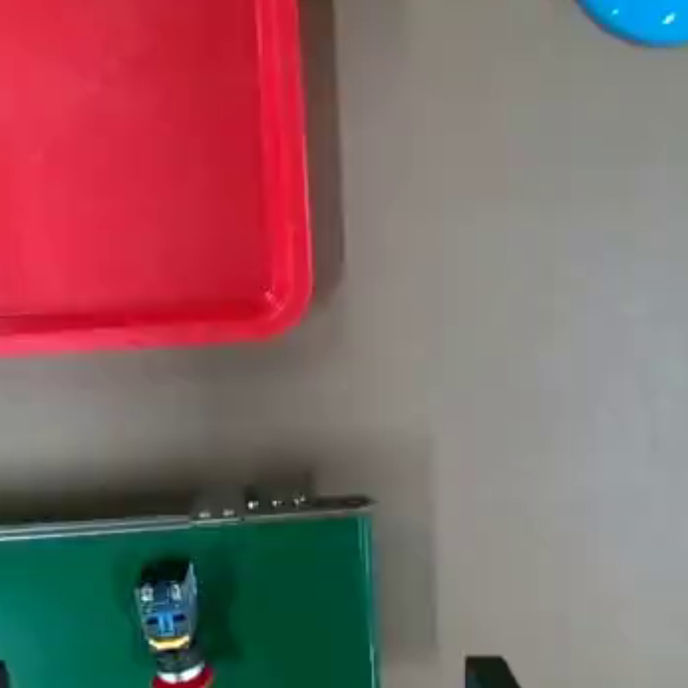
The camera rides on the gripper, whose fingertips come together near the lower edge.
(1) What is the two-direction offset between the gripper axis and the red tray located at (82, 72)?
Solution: left by 0.123 m, then up by 0.218 m
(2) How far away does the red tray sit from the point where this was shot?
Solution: around 0.487 m
